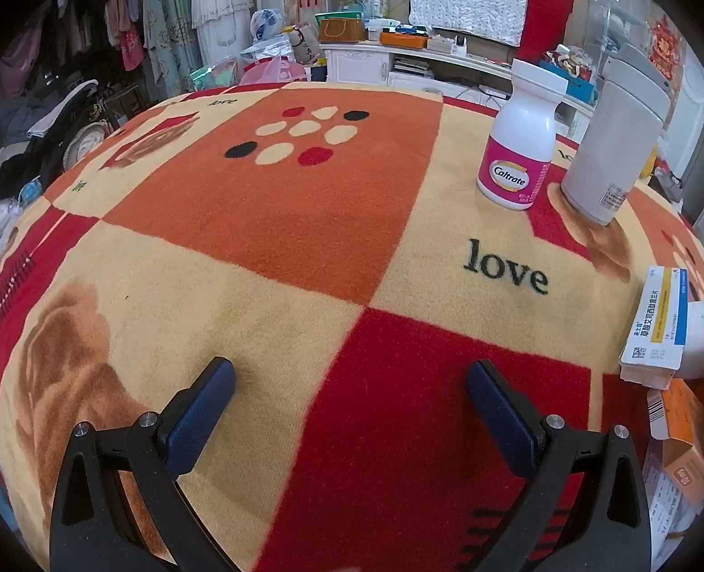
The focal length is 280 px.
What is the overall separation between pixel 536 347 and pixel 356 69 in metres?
1.744

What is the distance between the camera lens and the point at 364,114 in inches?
10.37

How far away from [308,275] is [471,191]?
13.2 centimetres

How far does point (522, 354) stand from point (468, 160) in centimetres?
17.2

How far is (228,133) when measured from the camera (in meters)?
0.249

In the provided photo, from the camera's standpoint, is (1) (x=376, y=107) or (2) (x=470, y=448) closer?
(2) (x=470, y=448)

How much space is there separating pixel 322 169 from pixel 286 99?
0.711 feet

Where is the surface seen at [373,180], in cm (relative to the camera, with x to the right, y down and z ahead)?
(1.5, -7.3, 18.3)

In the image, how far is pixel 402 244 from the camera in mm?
148

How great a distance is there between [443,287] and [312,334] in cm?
6.7

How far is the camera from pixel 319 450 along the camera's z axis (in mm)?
90

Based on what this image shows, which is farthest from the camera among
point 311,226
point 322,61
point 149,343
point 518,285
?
point 322,61

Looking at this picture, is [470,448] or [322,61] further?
[322,61]

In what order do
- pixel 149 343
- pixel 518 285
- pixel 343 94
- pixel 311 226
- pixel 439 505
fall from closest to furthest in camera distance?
pixel 439 505, pixel 149 343, pixel 518 285, pixel 311 226, pixel 343 94

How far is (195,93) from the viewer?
42.3 cm

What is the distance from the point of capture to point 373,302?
127mm

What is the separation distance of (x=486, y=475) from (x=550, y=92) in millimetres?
210

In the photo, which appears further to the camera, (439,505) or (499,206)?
(499,206)

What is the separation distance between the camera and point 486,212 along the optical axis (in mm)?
167

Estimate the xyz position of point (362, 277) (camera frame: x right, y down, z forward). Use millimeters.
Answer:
(5, -4, 136)

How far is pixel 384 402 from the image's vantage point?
0.101 m

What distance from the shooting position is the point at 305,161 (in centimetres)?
20.0

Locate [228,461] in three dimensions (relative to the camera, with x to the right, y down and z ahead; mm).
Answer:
(-48, 68, 84)
